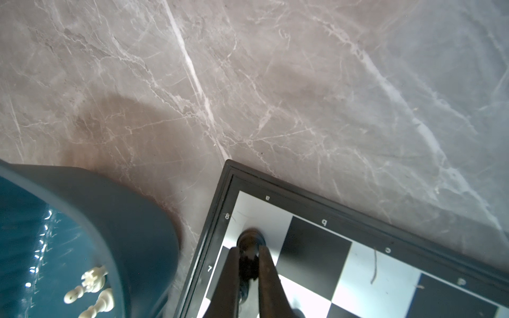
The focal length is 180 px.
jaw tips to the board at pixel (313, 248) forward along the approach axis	9mm
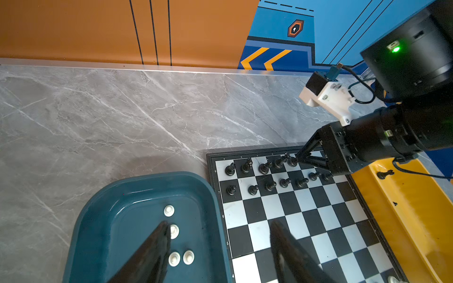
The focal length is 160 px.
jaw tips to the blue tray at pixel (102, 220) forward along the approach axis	87mm
